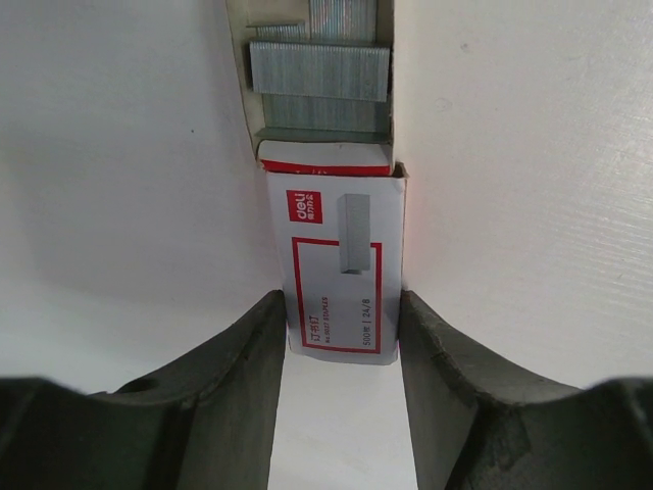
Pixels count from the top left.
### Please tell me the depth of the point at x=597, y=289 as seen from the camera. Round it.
13 cm

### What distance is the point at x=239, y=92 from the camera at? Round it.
12 cm

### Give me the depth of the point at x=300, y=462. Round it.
22 cm

